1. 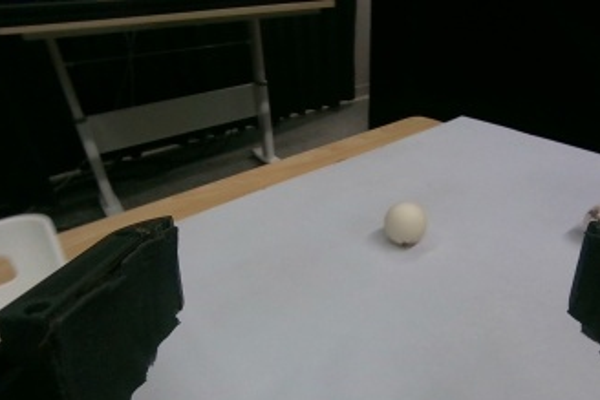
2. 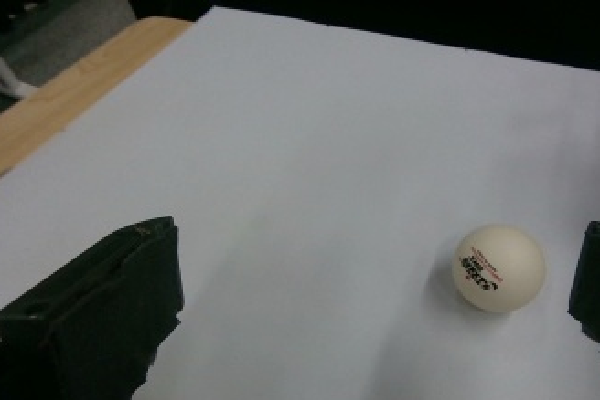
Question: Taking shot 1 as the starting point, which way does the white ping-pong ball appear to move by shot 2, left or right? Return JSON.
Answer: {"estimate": "right"}

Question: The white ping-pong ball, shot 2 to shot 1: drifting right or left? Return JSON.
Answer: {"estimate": "left"}

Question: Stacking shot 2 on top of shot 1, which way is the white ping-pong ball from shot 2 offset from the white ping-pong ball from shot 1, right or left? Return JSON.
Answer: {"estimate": "right"}

